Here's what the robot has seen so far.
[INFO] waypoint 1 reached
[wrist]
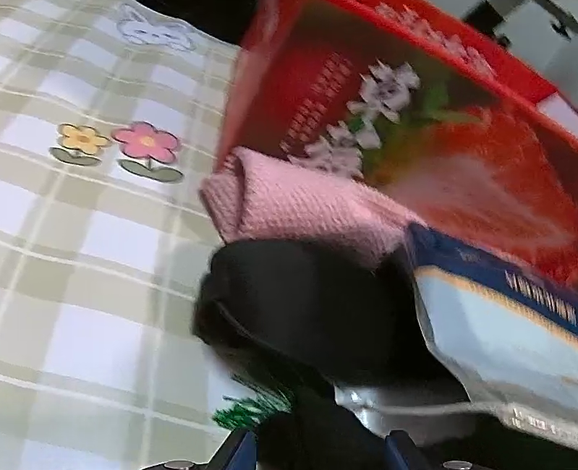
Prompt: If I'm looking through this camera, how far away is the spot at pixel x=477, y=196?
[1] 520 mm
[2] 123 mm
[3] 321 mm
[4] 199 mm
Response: [3]

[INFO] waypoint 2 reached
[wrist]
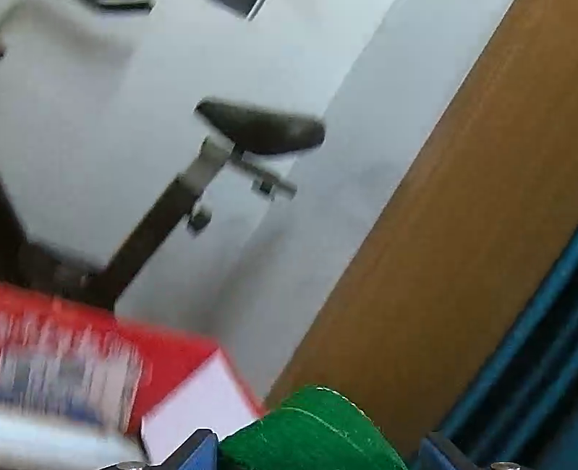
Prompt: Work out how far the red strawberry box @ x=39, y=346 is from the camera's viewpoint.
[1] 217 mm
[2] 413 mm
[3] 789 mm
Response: [2]

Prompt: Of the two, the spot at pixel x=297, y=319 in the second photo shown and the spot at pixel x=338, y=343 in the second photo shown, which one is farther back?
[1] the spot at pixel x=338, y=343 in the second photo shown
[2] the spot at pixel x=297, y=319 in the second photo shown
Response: [2]

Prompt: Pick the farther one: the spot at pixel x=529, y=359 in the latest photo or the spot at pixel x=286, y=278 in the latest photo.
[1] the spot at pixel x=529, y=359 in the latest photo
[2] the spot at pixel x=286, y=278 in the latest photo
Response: [2]

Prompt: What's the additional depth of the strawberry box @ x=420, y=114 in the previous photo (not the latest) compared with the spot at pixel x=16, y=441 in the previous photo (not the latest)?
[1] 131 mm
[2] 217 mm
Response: [1]

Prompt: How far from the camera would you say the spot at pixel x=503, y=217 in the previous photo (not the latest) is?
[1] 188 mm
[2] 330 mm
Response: [2]

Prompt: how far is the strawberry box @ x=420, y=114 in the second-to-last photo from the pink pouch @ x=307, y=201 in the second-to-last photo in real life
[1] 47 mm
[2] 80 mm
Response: [2]

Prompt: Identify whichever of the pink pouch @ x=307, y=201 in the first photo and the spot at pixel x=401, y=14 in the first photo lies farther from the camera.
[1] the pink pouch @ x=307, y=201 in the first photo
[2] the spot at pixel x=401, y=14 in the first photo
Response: [2]

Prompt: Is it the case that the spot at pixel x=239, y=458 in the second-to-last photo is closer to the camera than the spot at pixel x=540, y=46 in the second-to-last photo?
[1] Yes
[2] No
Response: [1]

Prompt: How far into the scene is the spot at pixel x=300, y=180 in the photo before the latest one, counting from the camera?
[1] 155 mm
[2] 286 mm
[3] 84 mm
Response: [2]

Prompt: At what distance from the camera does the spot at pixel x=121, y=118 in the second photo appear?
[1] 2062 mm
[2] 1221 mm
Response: [2]

